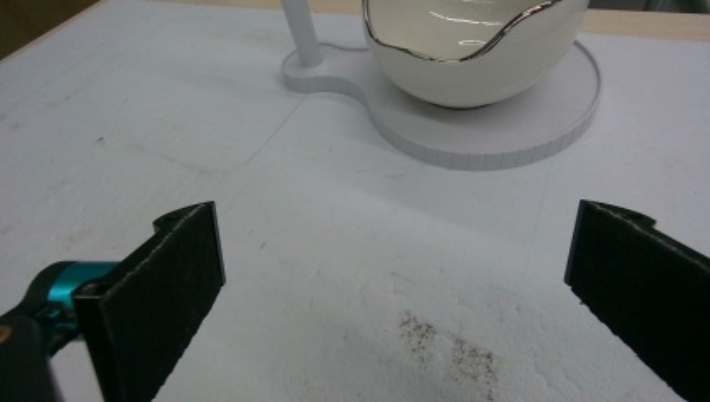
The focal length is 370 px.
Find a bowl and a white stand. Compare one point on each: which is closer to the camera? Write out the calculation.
Bowl: pixel (452, 64), depth ≈ 19.9 cm
White stand: pixel (501, 136), depth ≈ 23.6 cm
Compare the depths: 19.9 < 23.6
Closer: bowl
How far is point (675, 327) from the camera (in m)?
0.067
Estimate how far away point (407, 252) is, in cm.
21.2
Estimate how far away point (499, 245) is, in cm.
20.5
